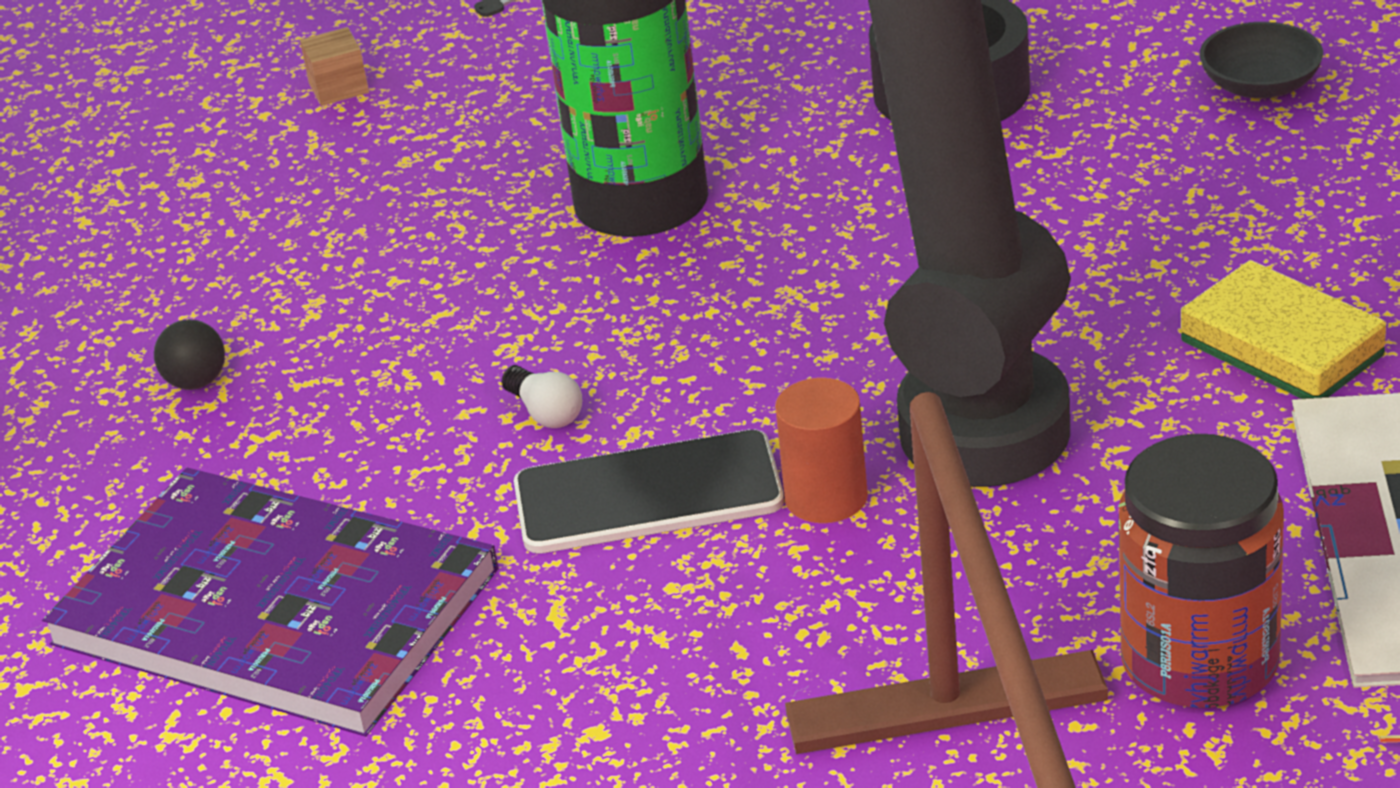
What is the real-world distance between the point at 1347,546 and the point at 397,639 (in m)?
0.502

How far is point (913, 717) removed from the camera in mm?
1444

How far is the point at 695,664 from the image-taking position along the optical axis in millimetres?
1509

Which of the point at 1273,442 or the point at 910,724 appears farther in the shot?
the point at 1273,442

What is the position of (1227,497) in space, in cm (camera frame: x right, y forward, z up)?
(25.3, 138.5, -5.0)

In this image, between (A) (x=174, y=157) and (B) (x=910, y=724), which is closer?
(B) (x=910, y=724)

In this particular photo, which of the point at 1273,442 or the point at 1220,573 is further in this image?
the point at 1273,442

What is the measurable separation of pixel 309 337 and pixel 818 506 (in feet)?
1.239

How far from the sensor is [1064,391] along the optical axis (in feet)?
5.271

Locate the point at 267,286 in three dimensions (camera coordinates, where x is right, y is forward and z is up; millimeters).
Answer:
(-274, 1830, 68)

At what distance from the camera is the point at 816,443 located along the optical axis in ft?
5.100

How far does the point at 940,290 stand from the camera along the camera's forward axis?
1.532m

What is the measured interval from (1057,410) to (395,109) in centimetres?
60.2

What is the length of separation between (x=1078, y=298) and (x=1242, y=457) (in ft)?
1.108

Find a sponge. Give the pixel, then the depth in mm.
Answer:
[1283,332], 1644 mm

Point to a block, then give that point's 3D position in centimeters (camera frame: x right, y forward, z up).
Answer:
(334, 66), at (-25.2, 198.8, 22.6)

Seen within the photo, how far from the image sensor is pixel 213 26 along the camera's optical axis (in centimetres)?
210.7

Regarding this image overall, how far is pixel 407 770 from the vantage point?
1.467 m

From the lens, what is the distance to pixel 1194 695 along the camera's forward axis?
1.433 m
